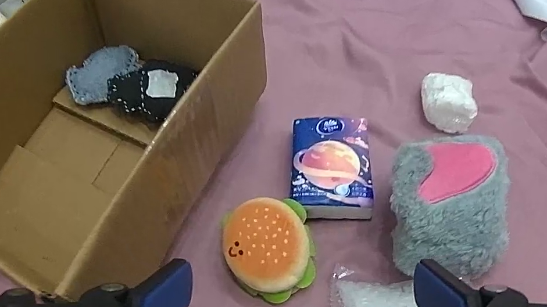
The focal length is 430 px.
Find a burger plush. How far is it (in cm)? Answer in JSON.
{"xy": [267, 249], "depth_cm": 23.5}
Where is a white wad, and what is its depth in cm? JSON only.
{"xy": [449, 101], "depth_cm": 30.0}
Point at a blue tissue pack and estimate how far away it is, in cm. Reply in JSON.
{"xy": [333, 168], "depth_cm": 26.9}
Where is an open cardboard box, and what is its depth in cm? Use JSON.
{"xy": [215, 101], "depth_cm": 22.6}
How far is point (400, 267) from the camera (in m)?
0.227
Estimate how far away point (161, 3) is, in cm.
26.6
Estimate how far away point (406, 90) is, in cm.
32.8
